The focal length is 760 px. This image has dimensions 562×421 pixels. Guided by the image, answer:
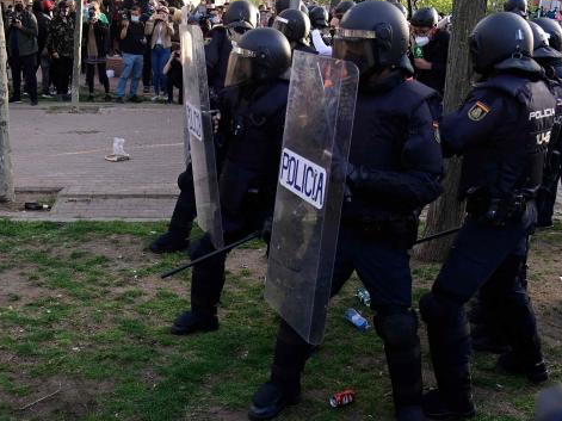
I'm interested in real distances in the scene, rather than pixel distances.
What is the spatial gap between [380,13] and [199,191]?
1.88m

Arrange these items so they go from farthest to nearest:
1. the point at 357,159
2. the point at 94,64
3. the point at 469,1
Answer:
the point at 94,64, the point at 469,1, the point at 357,159

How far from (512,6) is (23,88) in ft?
38.3

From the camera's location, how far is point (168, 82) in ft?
50.4

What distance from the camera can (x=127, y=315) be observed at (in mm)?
5060

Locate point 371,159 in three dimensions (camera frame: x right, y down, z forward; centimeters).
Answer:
(43, -24, 358)

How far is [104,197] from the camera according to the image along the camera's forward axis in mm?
8052

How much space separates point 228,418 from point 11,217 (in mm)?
4165

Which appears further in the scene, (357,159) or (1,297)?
(1,297)

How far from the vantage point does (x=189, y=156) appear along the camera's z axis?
5.82m

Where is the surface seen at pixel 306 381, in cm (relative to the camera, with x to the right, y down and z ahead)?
(14, 96, 428)

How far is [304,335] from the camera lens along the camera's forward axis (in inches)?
142

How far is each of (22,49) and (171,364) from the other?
11.3 m

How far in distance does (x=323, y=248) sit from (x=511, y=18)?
1.50 meters

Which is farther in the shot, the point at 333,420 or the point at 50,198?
the point at 50,198

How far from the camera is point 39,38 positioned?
14.9 m

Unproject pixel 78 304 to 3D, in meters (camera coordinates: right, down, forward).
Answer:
(-1.40, 0.65, 5.20)

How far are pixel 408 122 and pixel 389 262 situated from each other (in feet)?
2.21

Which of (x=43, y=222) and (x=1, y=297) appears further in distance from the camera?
(x=43, y=222)

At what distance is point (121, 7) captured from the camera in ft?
58.0

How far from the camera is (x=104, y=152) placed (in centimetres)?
1049

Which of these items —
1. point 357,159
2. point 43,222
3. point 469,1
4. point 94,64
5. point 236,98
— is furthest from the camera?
point 94,64

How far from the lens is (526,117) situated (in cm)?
363
